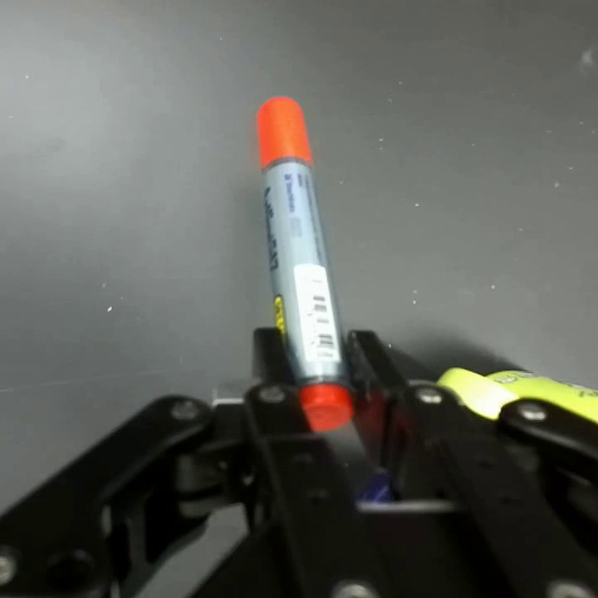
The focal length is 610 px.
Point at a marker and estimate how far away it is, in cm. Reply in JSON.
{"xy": [303, 301], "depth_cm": 16.9}
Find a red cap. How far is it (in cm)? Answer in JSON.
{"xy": [325, 399], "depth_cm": 15.4}
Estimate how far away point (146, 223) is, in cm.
32.7
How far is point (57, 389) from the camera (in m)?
0.33
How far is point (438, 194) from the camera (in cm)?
34.7
